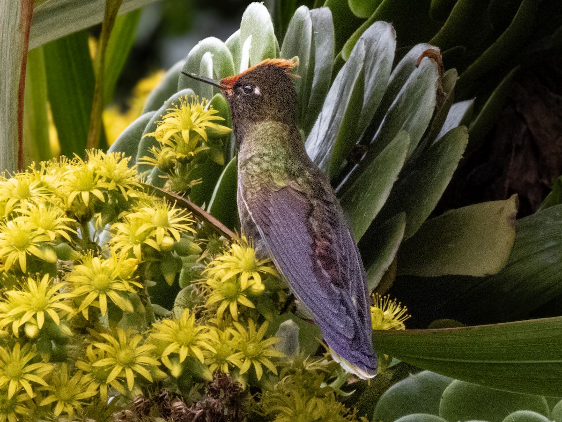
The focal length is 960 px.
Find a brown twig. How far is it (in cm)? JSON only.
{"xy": [193, 209], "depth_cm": 27.5}
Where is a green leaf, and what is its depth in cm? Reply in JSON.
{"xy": [337, 112], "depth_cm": 30.5}
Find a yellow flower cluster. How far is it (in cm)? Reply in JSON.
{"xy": [186, 141], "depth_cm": 28.7}
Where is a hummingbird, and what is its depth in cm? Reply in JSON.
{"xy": [298, 211], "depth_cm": 26.9}
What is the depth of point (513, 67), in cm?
35.7
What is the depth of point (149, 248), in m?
0.26
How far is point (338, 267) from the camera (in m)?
0.26
